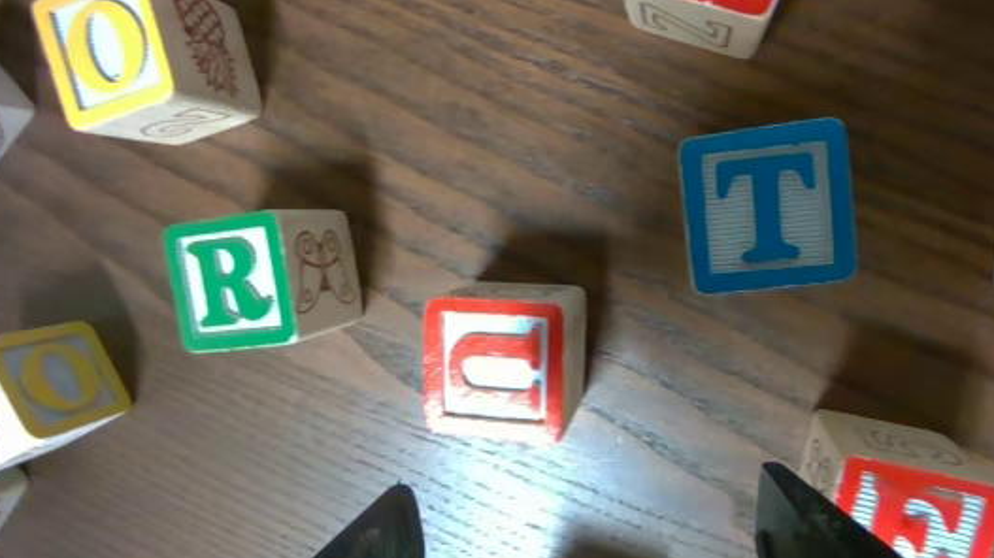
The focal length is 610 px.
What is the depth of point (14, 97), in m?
0.169
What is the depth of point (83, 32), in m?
0.134
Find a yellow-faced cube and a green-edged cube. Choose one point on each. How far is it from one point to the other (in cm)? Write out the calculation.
Yellow-faced cube: at (51, 393), depth ≈ 16.1 cm
Green-edged cube: at (265, 278), depth ≈ 13.4 cm
Offset across the image ≈ 7.6 cm
Depth offset = 16.1 − 13.4 = 2.7 cm
Total distance = √(offset across the image² + depth offset²) = √(7.6² + 2.7²) = 8.1 cm
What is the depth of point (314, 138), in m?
0.160
